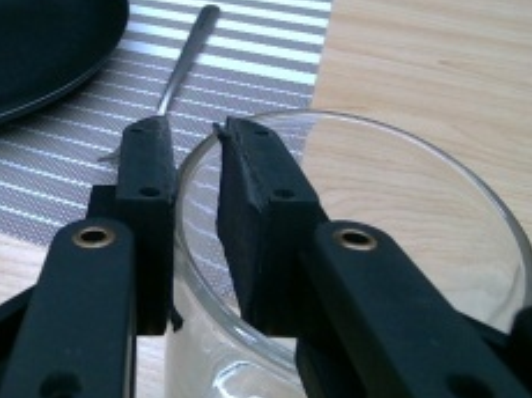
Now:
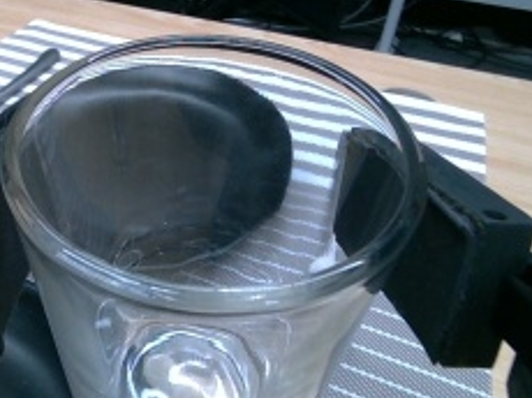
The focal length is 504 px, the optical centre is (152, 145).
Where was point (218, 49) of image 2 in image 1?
moved
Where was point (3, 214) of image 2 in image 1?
on the gripper
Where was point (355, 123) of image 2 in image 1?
moved
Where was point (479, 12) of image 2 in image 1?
out of view
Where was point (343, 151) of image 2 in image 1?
moved
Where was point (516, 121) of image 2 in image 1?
out of view
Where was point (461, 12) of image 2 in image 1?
out of view
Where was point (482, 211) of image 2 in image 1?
on the gripper
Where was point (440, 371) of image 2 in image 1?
hidden
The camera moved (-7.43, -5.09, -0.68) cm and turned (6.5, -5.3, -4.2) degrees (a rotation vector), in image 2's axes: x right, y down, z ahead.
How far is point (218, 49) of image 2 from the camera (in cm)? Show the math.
Match in image 1: it moved, so can't triangulate
Estimated depth ≈ 11.1 cm
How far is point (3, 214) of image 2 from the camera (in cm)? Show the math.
Match in image 1: it moves with the camera, so can't triangulate
Estimated depth ≈ 8.3 cm
